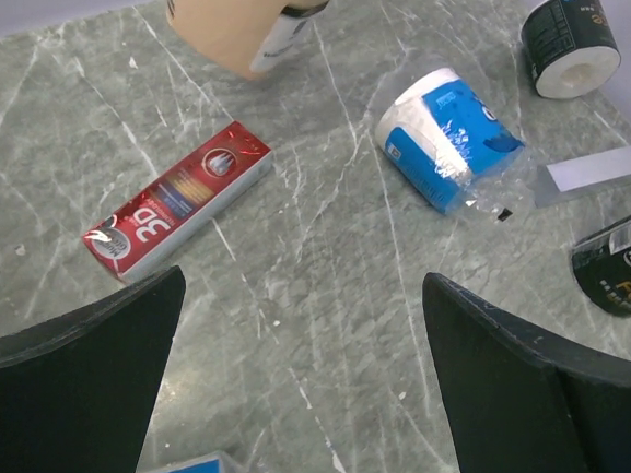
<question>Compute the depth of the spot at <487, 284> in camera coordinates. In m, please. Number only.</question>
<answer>0.480</answer>
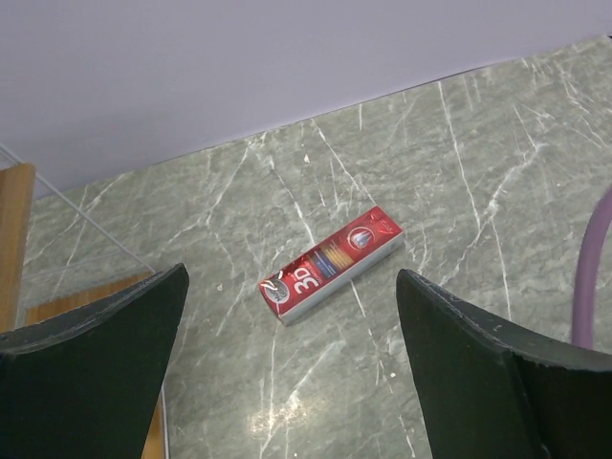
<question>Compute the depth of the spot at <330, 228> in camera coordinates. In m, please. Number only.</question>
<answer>0.554</answer>
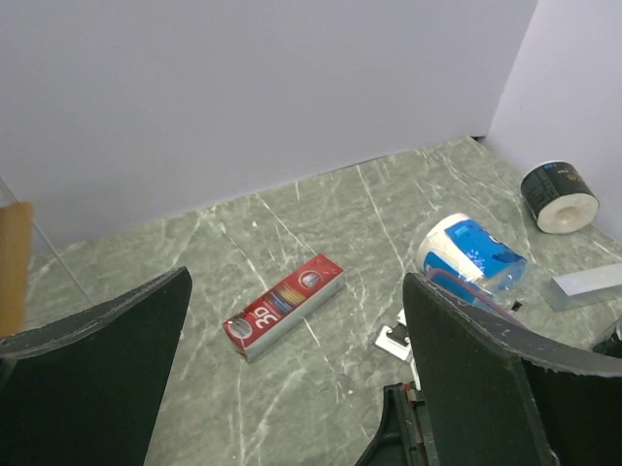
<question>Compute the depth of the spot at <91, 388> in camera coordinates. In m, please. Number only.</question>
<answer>0.084</answer>
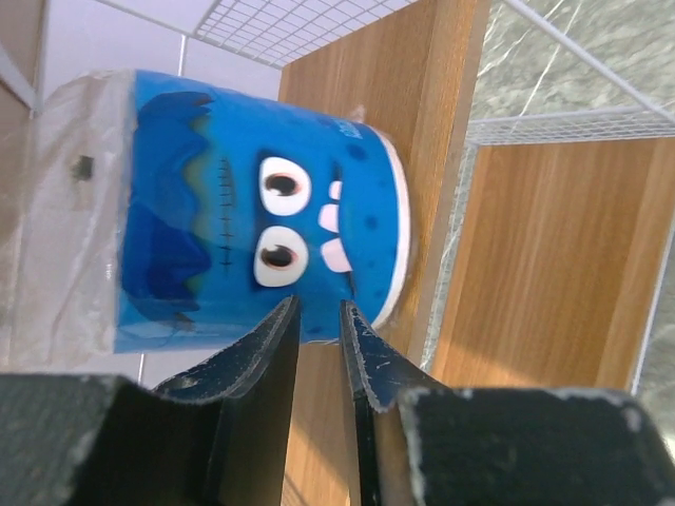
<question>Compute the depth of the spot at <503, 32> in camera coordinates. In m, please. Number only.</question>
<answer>0.452</answer>
